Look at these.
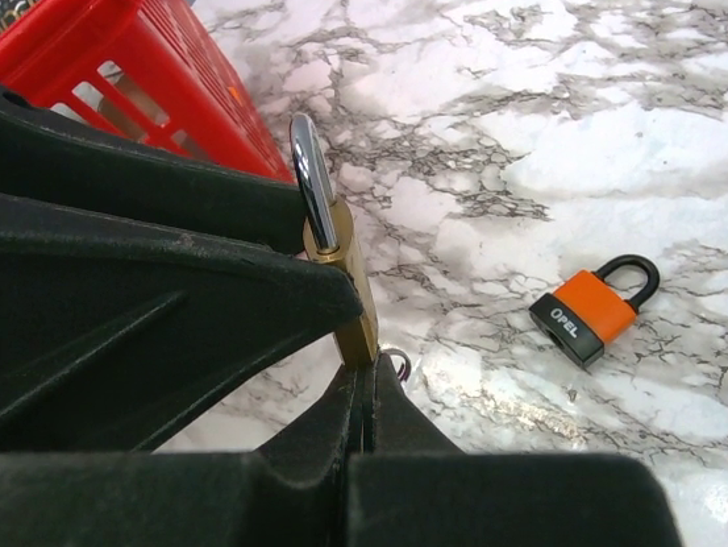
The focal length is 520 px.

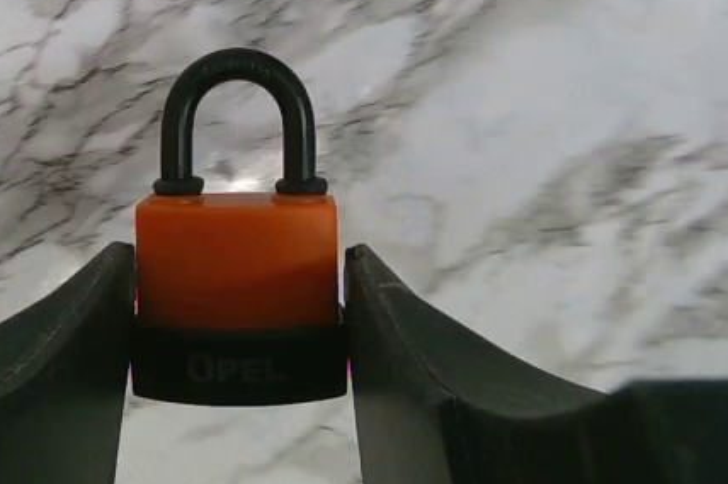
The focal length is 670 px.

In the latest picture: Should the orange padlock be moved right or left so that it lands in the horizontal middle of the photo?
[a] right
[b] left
[a] right
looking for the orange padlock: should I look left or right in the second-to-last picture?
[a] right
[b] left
[a] right
